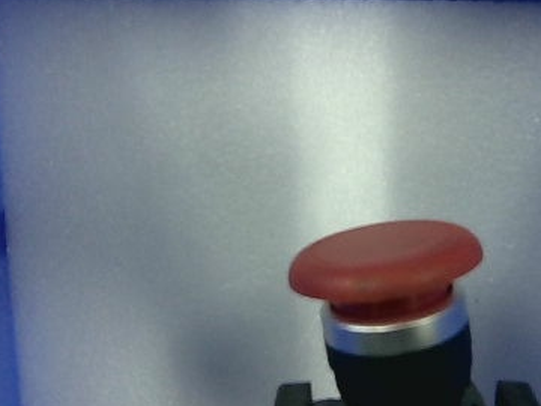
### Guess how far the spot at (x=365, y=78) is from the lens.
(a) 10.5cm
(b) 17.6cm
(b)

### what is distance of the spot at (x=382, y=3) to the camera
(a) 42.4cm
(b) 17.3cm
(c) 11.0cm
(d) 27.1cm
(b)

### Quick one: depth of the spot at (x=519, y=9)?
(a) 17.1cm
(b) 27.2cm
(a)

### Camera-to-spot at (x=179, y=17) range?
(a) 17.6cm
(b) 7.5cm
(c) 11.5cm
(a)

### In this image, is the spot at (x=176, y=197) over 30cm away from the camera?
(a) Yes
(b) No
(b)

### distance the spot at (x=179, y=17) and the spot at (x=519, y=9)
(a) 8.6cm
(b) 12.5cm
(a)

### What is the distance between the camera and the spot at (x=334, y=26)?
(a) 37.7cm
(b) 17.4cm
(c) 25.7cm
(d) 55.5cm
(b)

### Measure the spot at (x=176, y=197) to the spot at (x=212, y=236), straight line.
1.4cm

